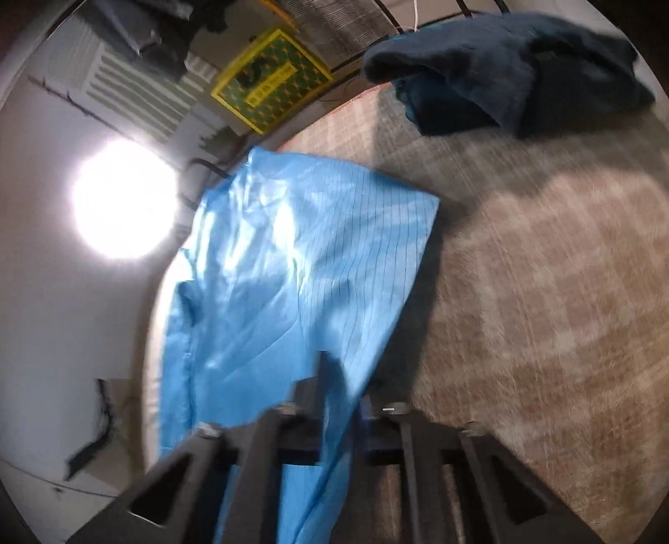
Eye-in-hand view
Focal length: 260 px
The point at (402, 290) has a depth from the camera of 6 inches.
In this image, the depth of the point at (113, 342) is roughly 74 inches.
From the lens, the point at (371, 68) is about 6 inches away.
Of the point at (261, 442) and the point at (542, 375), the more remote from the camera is the point at (542, 375).
